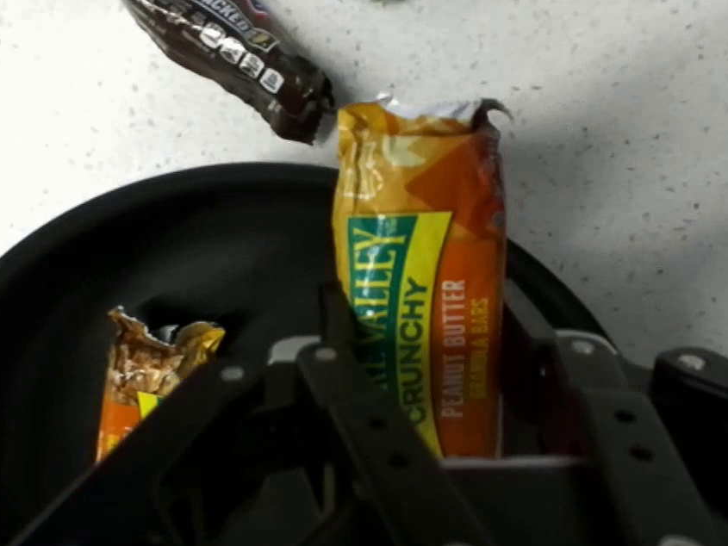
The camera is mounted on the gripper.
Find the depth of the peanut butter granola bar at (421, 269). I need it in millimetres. 146 millimetres
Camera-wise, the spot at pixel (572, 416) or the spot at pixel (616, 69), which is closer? the spot at pixel (572, 416)
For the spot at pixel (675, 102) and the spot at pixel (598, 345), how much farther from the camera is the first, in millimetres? 129 millimetres
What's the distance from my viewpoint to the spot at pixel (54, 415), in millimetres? 265 millimetres
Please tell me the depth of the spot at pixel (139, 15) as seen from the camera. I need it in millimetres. 215 millimetres
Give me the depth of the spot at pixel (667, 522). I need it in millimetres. 78 millimetres
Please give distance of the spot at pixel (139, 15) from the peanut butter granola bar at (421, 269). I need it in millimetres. 147 millimetres
